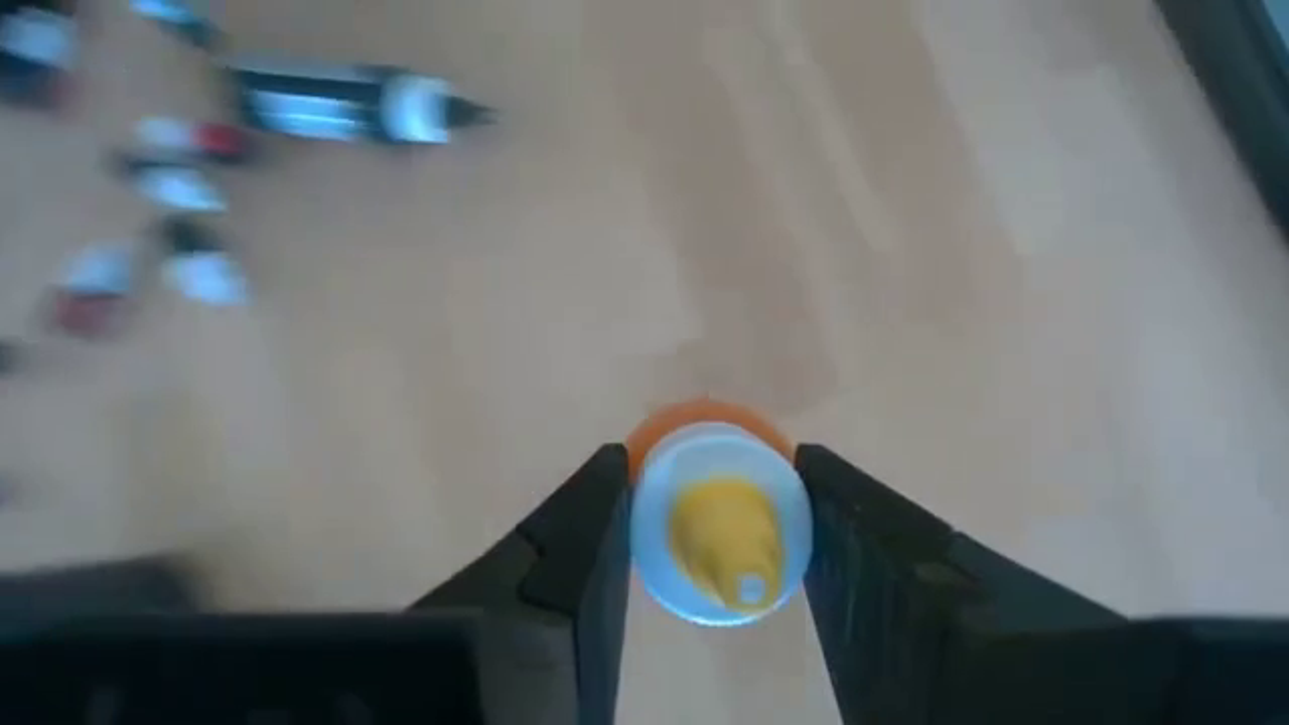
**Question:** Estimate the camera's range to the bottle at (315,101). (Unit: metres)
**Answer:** Close to 0.281 m.

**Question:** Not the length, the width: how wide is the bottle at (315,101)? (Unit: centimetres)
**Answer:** Probably around 3.2 cm.

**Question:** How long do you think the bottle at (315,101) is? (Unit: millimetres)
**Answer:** Roughly 115 mm.

